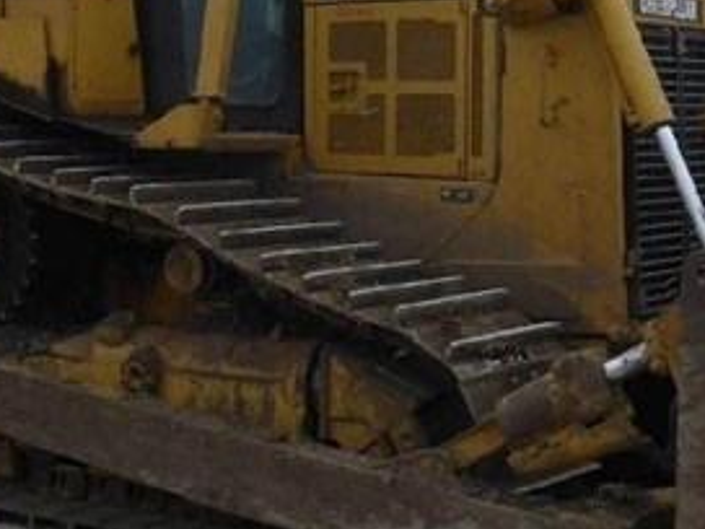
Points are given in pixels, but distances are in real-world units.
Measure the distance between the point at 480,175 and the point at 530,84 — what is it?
394 millimetres

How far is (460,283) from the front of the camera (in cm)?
675

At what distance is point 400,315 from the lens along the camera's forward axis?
249 inches

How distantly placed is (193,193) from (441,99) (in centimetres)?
101

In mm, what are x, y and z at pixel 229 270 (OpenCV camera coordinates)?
(-468, 24, 7087)

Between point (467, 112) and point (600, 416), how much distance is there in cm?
146

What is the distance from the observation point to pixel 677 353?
5343 millimetres

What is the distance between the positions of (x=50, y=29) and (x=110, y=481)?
1.81 m

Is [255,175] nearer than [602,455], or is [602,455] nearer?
[602,455]

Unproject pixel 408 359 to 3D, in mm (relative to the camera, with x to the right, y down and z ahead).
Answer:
(197, 333, 6584)

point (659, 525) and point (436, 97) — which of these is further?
point (436, 97)

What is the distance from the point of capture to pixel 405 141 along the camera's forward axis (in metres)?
7.09

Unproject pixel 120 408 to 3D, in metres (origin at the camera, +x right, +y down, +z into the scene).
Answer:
(-0.85, 0.53, 6.85)

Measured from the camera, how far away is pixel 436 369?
649 cm

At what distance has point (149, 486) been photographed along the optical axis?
689 centimetres

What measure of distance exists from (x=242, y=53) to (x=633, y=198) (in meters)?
1.72

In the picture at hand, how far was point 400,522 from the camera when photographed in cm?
607

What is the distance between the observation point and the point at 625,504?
6.07 m

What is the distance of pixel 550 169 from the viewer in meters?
6.69

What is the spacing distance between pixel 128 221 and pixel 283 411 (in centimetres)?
100
